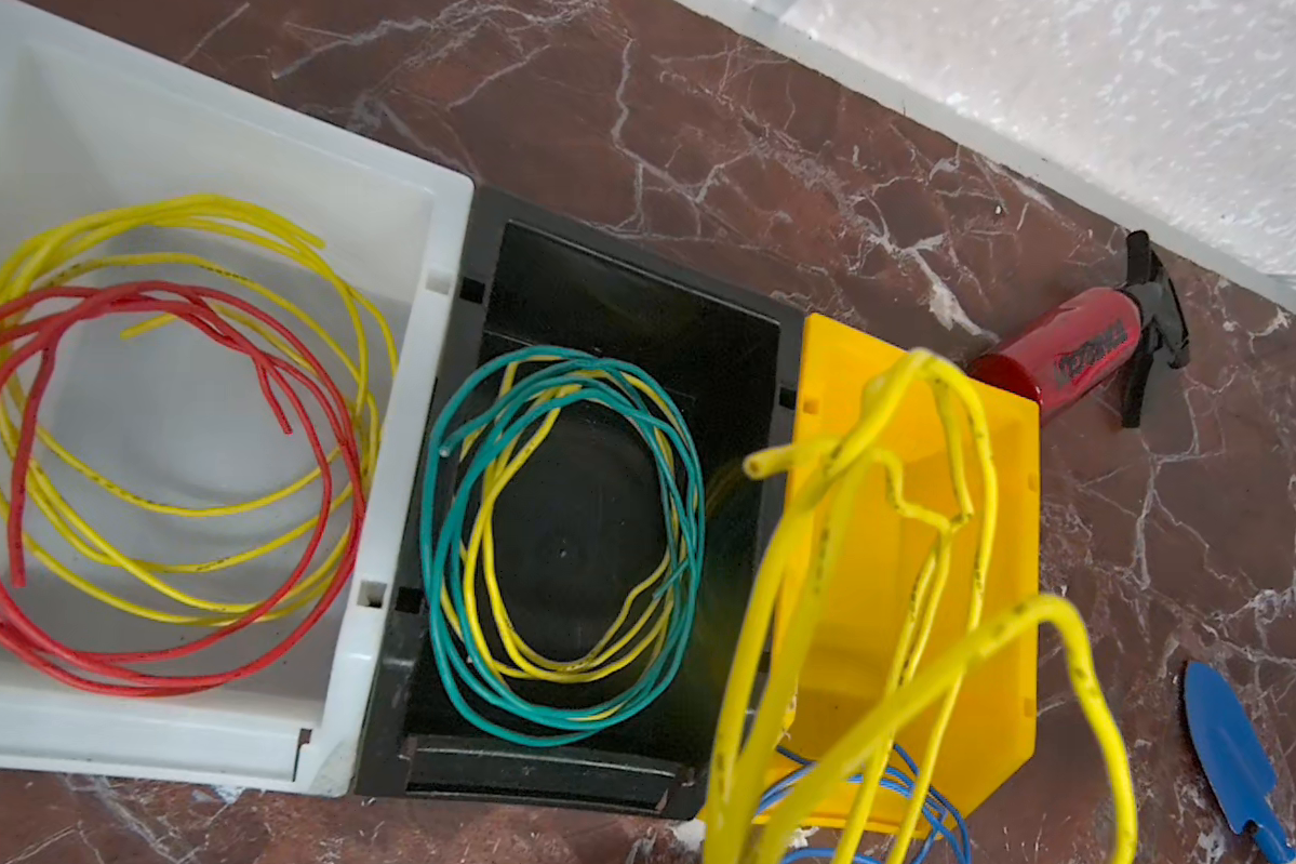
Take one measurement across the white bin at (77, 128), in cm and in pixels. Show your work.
Physical size: about 18.6 cm
Edge pixels: (15, 766), (273, 104)
Size in the image = sqrt((273 - 15)^2 + (766 - 104)^2) = 710 px
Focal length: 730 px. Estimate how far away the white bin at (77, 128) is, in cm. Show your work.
Distance from the camera = focal length * physical size / size in the image = 730 * 18.6 / 710 = 19.1 cm
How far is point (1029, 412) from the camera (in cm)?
31.6
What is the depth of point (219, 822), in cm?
24.3
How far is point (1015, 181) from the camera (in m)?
0.448
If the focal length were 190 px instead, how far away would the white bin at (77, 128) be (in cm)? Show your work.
Distance from the camera = focal length * physical size / size in the image = 190 * 18.6 / 710 = 5.0 cm
